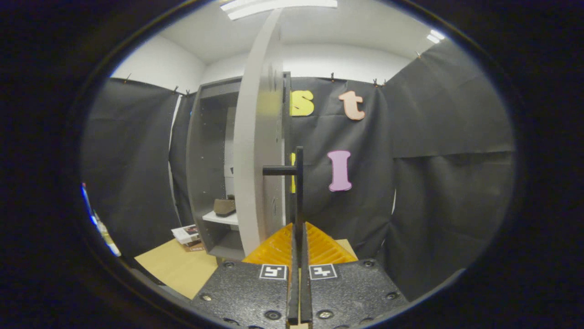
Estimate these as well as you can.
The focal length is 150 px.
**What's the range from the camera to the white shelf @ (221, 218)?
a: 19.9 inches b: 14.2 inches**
a

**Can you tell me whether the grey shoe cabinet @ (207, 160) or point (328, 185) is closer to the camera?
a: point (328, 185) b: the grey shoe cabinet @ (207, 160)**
b

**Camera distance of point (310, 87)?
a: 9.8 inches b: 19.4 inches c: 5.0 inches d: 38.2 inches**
d

